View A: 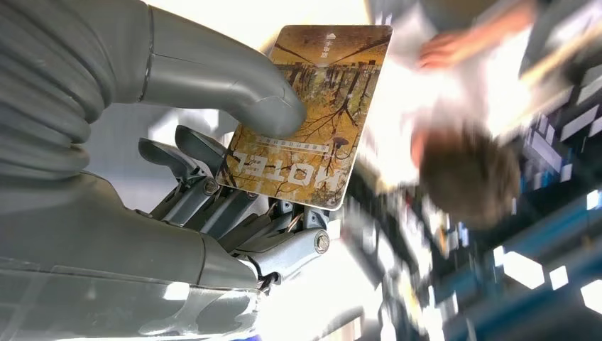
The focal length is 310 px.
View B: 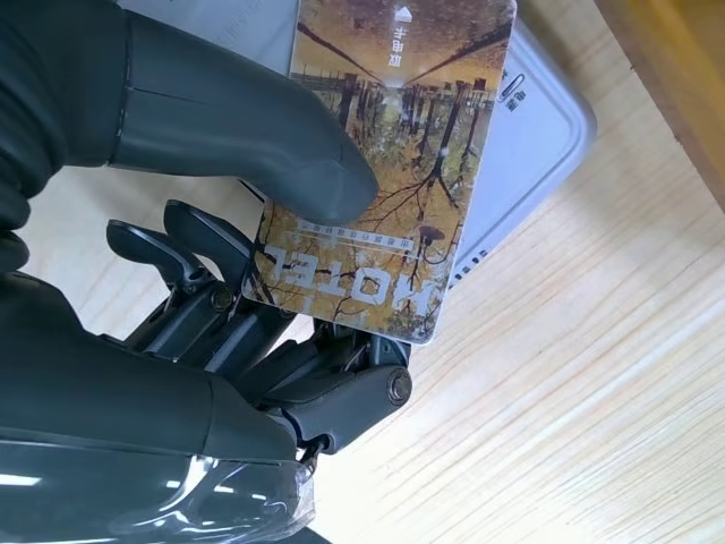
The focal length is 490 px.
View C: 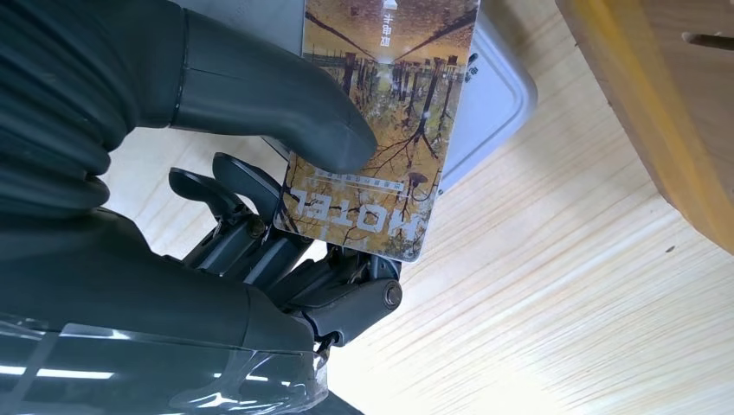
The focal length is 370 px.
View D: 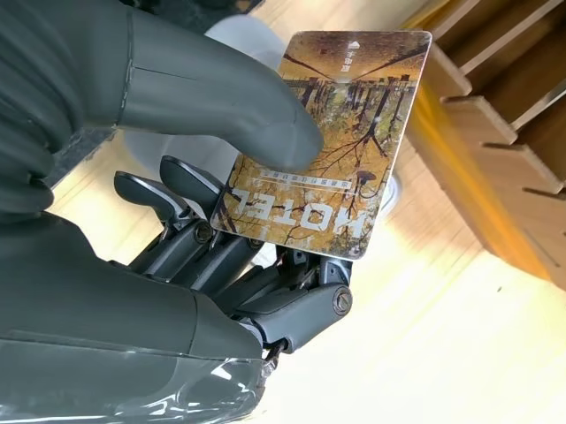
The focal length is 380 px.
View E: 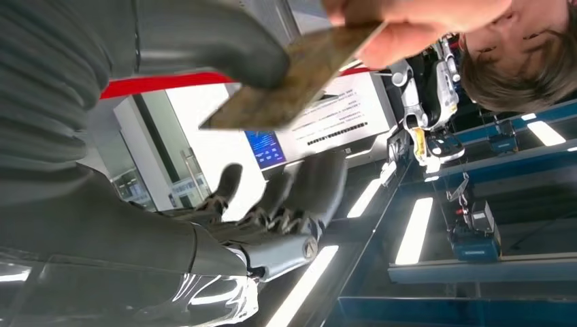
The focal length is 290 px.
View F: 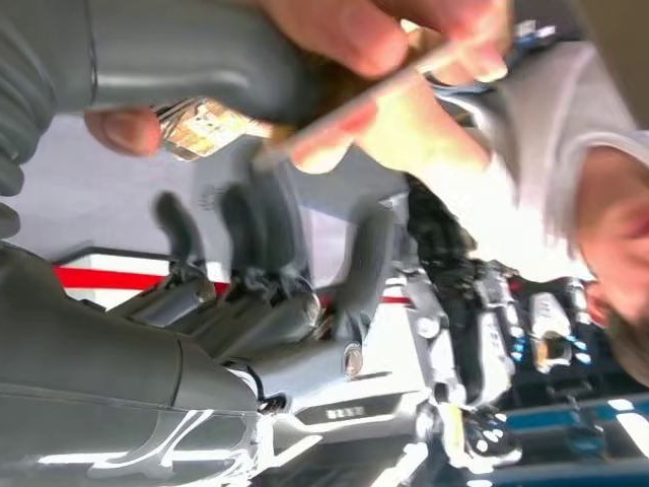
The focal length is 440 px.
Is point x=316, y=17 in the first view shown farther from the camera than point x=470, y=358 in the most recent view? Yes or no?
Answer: No
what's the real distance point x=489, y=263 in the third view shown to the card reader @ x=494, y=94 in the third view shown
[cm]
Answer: 9.9 cm
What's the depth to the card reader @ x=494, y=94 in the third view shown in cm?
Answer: 14.1 cm
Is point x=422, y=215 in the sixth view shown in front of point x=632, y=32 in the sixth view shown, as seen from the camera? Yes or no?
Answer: No
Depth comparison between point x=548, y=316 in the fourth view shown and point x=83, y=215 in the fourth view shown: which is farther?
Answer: Point x=548, y=316 in the fourth view shown
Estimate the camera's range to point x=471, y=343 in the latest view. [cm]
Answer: 183.4 cm
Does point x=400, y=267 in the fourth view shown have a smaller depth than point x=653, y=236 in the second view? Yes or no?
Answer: No
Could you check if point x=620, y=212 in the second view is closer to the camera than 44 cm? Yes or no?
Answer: Yes
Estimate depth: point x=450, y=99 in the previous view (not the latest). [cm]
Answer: 182.3 cm
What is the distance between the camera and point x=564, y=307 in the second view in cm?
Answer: 20.0 cm
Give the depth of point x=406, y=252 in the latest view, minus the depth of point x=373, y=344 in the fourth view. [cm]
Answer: 172.8 cm
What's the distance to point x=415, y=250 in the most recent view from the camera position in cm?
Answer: 199.2 cm
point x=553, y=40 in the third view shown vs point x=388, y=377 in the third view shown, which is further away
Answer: Point x=388, y=377 in the third view shown
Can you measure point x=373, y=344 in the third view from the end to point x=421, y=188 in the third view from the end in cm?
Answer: 10.9 cm
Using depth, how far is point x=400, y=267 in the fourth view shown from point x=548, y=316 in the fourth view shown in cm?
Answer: 14.5 cm
